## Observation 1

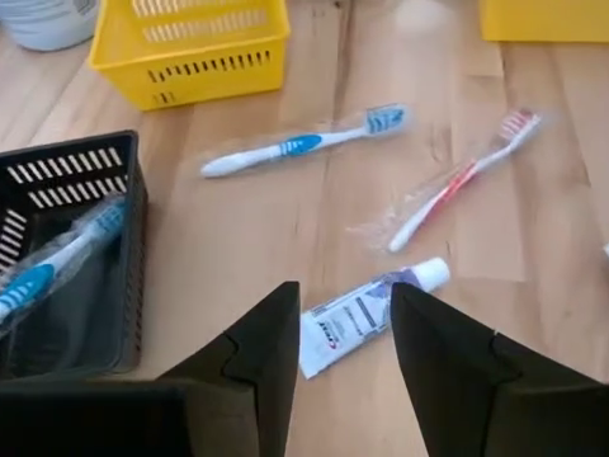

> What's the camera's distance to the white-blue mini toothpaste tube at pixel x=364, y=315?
22.9 cm
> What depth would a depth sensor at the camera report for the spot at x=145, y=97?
33.9 cm
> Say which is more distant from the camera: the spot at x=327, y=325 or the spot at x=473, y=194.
the spot at x=473, y=194
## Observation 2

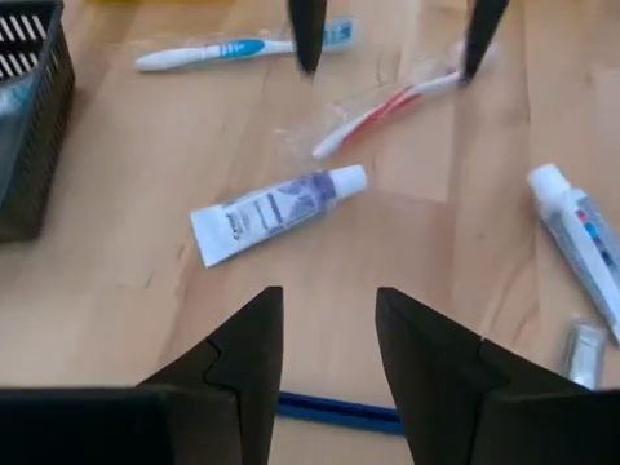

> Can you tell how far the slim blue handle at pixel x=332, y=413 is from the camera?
18.8 cm
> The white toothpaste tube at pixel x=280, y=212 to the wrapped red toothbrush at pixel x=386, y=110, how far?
10.6 cm
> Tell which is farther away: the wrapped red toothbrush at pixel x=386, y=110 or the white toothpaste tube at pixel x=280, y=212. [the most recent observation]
the wrapped red toothbrush
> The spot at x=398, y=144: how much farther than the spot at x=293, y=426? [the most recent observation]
8.0 cm
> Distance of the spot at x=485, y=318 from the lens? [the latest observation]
21.9 cm
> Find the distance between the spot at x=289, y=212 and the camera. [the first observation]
28.8 cm
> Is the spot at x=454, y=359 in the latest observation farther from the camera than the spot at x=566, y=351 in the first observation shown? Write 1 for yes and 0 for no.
0
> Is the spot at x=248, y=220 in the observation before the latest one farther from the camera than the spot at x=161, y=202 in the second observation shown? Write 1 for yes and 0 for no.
1
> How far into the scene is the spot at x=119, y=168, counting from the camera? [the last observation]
25.6 cm
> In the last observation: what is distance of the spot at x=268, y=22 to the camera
32.5 cm
